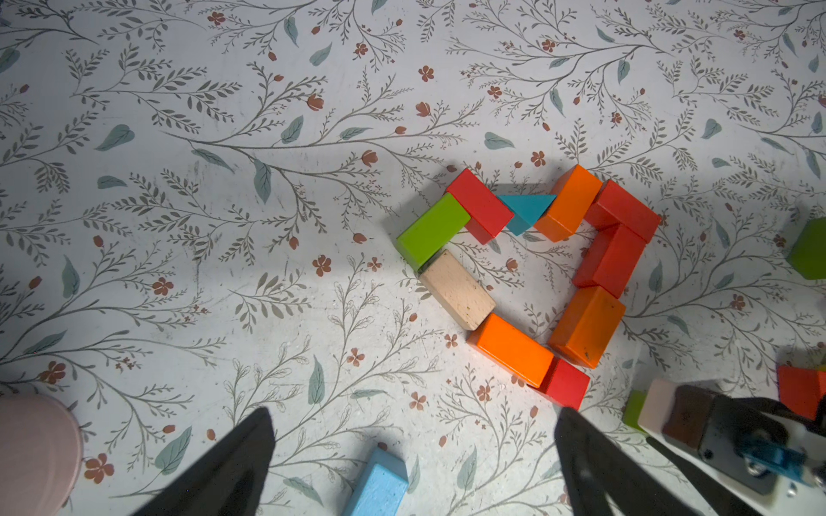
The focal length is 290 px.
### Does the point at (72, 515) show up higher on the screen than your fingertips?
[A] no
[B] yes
[A]

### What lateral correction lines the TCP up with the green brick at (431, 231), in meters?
Right 0.016 m.

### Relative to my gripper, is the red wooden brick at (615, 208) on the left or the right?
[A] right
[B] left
[A]

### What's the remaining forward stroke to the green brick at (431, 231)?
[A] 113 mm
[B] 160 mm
[B]

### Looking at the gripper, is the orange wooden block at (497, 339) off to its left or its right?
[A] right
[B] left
[A]

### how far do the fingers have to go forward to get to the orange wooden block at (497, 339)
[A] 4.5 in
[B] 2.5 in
[A]

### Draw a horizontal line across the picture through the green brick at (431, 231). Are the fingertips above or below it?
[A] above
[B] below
[B]

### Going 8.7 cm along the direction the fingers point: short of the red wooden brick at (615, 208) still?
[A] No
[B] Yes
[B]

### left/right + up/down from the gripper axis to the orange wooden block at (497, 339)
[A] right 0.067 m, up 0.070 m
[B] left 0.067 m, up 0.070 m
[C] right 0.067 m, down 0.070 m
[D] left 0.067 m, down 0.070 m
[C]

